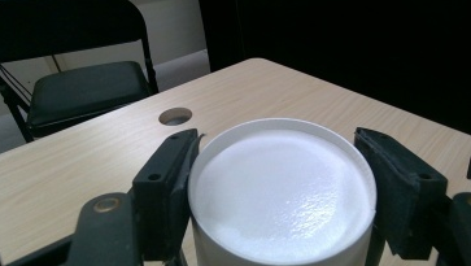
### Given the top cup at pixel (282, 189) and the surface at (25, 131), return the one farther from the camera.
The surface at (25, 131).

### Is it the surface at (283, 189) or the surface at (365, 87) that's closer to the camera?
The surface at (283, 189).

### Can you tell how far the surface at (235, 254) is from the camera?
About 7 centimeters.

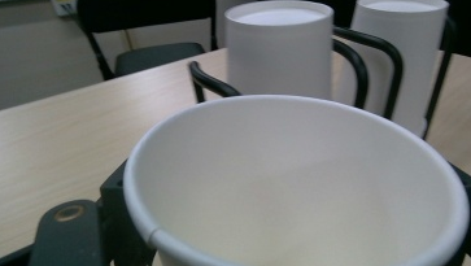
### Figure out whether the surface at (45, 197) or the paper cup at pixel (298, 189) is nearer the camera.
The paper cup at pixel (298, 189).

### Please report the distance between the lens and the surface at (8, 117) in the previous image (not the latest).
About 142 centimeters.

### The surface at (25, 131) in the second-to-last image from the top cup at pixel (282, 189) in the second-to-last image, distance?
About 112 centimeters.

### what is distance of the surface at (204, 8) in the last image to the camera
About 98 centimeters.

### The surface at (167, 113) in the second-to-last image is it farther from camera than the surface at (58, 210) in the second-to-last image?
Yes.

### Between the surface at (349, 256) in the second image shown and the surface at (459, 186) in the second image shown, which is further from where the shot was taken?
The surface at (349, 256) in the second image shown.

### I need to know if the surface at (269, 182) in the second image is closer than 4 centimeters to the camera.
No.

